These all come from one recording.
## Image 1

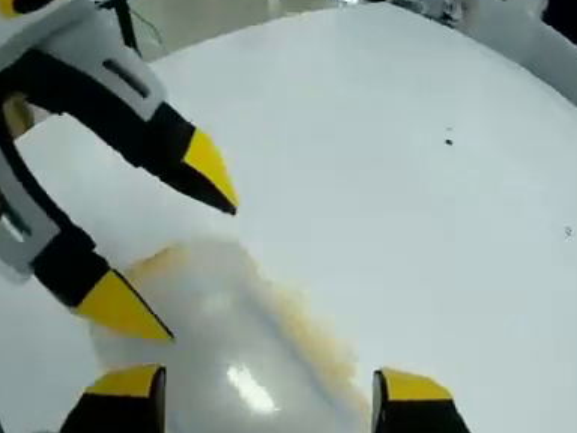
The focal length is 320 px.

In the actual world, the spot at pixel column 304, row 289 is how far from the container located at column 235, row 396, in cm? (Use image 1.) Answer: 10.0
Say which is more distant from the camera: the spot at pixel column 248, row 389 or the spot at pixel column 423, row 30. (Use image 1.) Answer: spot at pixel column 423, row 30
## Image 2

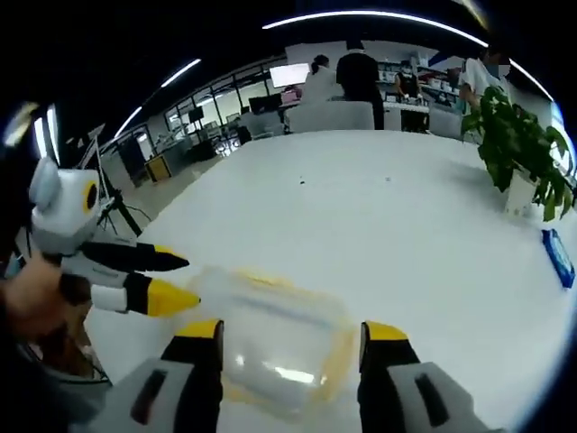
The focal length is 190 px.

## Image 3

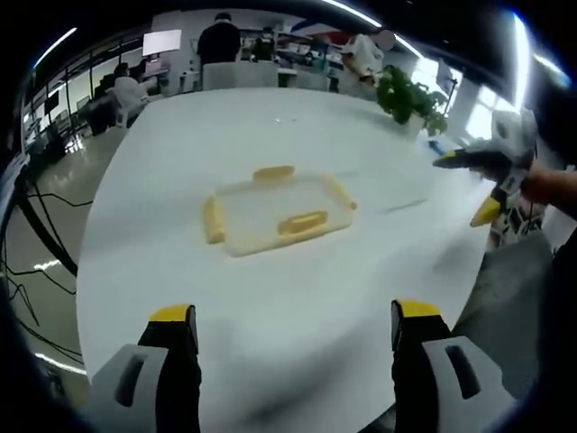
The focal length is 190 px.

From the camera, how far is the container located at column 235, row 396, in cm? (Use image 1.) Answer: 19.8
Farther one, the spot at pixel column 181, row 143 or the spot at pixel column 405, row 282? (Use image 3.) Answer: spot at pixel column 181, row 143
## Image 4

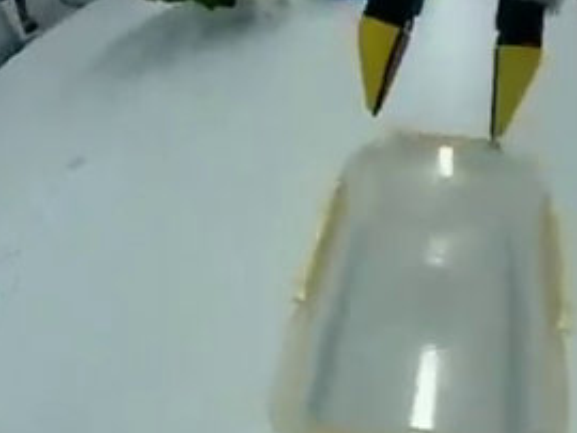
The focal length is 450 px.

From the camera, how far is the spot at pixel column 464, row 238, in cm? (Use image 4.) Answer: 28.3
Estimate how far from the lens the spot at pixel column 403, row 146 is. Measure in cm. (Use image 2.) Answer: 55.4
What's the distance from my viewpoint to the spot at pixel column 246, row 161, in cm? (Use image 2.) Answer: 74.8
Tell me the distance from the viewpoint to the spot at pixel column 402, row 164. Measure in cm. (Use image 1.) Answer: 34.2
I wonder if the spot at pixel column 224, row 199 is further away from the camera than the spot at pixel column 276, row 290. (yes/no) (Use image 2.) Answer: yes
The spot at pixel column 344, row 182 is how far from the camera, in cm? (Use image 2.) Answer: 42.8
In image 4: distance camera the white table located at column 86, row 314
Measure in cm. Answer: 29.6
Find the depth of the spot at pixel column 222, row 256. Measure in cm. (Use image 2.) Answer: 33.1
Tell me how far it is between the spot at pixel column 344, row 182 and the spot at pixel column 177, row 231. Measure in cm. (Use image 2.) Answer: 44.0
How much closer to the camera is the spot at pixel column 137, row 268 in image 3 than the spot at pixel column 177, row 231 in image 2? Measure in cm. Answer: 28.6
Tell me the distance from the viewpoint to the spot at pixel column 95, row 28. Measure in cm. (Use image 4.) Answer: 84.5
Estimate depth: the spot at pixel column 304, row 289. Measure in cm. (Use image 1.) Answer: 25.1
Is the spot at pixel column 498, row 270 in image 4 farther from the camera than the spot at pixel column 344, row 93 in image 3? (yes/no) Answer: no
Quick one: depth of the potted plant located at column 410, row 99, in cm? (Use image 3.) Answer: 56.6
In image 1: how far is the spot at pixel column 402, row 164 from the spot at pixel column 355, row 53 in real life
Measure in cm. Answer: 30.2
